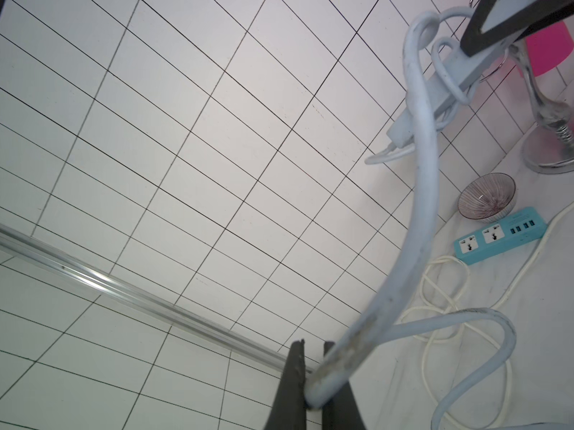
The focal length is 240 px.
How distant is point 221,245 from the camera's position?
0.59 m

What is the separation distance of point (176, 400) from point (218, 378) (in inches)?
4.04

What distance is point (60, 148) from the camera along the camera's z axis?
19.52 inches

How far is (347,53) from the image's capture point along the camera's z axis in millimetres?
468

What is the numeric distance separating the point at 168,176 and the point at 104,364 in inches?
13.72

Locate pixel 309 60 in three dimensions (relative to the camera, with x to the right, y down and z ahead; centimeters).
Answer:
(4.7, -28.2, 47.0)

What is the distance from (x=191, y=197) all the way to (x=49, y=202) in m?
0.26

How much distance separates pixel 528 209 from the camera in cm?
40.3

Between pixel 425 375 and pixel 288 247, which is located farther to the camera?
pixel 288 247

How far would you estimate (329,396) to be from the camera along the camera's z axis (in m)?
0.07

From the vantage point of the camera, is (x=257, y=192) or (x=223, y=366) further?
(x=223, y=366)

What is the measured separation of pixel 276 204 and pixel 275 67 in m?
0.26

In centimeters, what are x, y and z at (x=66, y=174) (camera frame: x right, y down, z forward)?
(-42.1, -7.3, 51.3)

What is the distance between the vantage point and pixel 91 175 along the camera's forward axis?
0.52 m

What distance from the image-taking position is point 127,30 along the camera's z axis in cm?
44.1

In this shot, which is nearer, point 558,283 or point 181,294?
point 558,283

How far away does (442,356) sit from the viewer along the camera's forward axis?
43.4 cm
